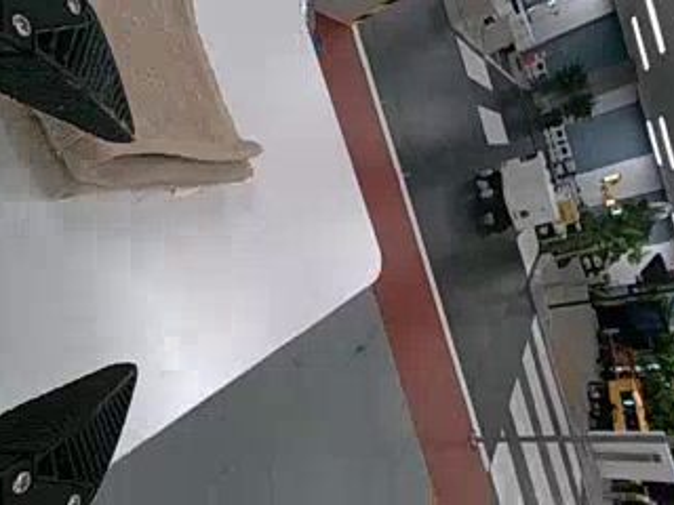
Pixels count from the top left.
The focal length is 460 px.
How much greater is the camera distance to the surface at (x=618, y=398) than to the surface at (x=26, y=293) in meters? A rough figure will do. Digits only.
Answer:
7.2
At what distance from the camera does the surface at (x=460, y=365) appear in meters? A rough figure will do. Digits only.
Answer:
3.3
I want to know how far the surface at (x=470, y=74) is from the camera. Measure in meters. A rough figure will do. Digits only.
Answer:
6.5
How far apart are the surface at (x=571, y=213) and the surface at (x=460, y=365) in real space, point to point in meters? A rough figure will do. Digits only.
Answer:
5.6
Who is nearer to the camera, the surface at (x=571, y=213) or the surface at (x=186, y=325)?
Answer:
surface at (x=186, y=325)
Work out how far the surface at (x=346, y=386) is from the camera's viewpoint. Measure in meters. A rough figure will do. Digits only.
Answer:
2.0
I want to know how far the surface at (x=346, y=386) is from the surface at (x=186, y=325). Measure in meters. A rough figure will do. Digits only.
Answer:
1.8
Straight-line distance, the surface at (x=618, y=398) to the surface at (x=470, y=74) in meters? A rough figure will do. Digits only.
Answer:
5.6
